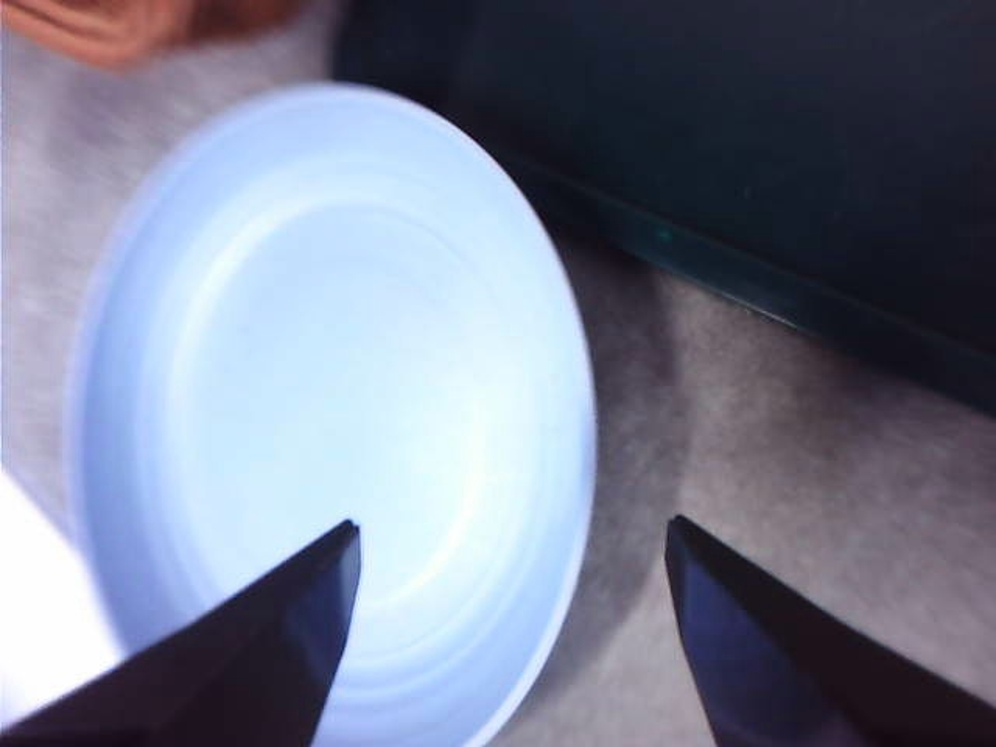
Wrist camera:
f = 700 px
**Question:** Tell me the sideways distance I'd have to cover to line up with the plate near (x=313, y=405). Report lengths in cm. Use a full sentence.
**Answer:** The lateral shift required before the jaws line up with the plate near (x=313, y=405) is 6.4 cm left.

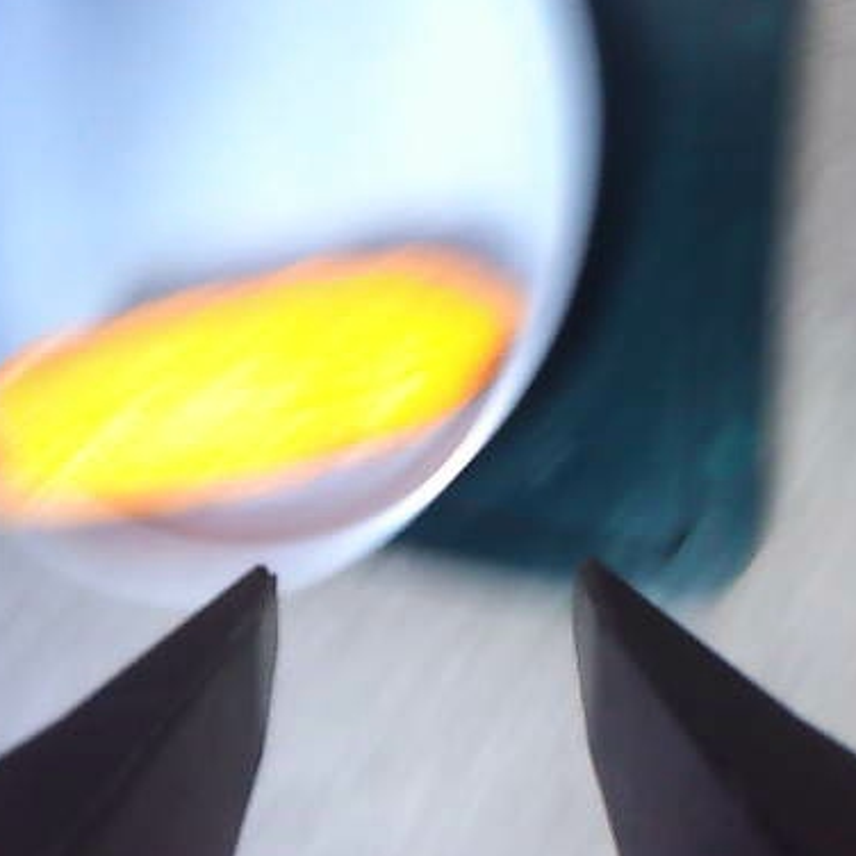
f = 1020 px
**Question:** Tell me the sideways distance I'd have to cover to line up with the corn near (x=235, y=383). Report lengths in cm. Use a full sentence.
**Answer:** The lateral shift required before the jaws line up with the corn near (x=235, y=383) is 4.0 cm left.

